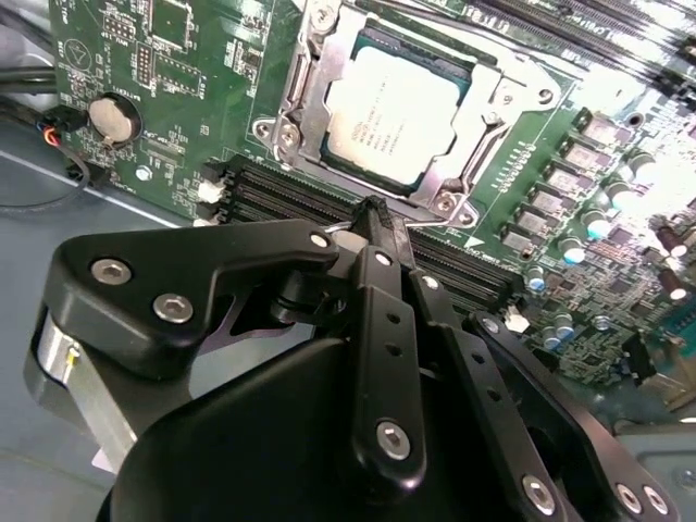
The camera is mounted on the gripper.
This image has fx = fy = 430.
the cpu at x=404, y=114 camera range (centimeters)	15.9
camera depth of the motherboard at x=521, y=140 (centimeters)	16.3
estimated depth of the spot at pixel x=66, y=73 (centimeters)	18.8
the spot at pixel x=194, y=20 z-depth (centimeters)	16.3
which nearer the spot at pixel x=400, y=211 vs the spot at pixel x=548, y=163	spot at pixel x=548, y=163
